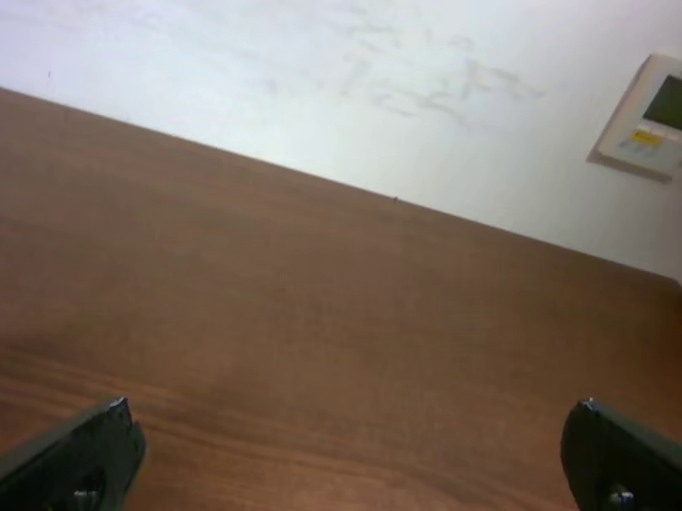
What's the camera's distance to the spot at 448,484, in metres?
Roughly 0.286 metres.
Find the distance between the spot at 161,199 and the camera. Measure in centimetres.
About 47.1 centimetres.
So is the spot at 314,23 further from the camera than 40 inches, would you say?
Nope.
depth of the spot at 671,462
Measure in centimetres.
Maybe 6.5 centimetres.
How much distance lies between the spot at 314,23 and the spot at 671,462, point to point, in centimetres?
About 55.4 centimetres.
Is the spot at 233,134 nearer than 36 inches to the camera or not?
Yep.
